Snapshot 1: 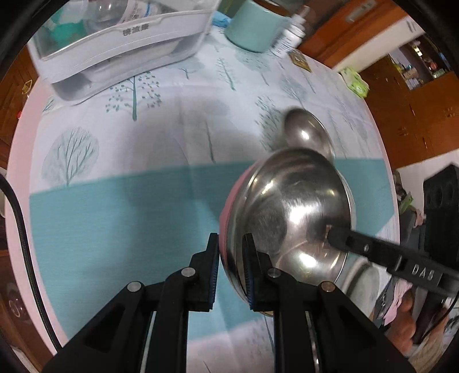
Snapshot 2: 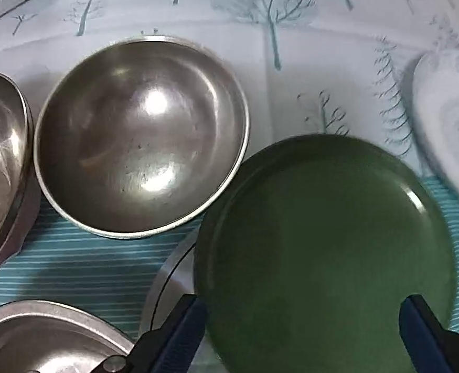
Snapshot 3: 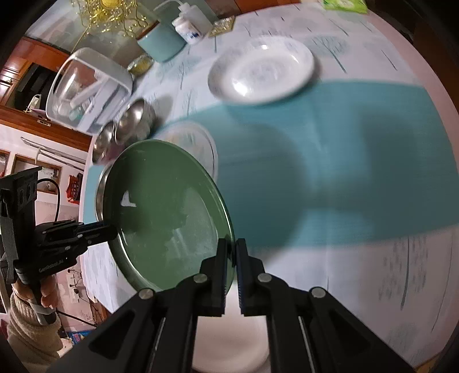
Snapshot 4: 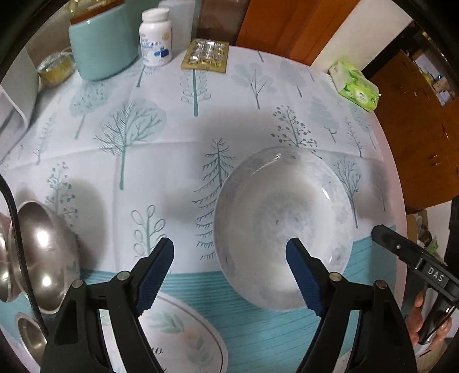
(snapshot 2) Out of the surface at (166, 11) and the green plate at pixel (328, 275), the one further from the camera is the surface at (166, 11).
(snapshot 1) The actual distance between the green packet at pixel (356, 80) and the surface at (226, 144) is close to 69.1 cm.
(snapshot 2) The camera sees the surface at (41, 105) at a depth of 20.8 cm.
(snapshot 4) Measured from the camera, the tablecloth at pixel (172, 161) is 18.2 cm away.
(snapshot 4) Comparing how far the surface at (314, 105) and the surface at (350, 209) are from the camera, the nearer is the surface at (350, 209).
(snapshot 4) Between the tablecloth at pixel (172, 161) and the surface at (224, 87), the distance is 13.9 cm.
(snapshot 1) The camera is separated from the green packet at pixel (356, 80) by 45.9 cm.
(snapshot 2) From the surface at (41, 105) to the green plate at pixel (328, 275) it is 23.5 cm.
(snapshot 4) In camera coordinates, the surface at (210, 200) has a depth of 18.2 cm.
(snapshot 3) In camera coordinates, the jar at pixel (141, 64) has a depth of 40.9 cm.
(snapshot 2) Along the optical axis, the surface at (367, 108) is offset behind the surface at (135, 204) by 7.2 cm.
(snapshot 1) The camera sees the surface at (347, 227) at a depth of 13.5 cm.
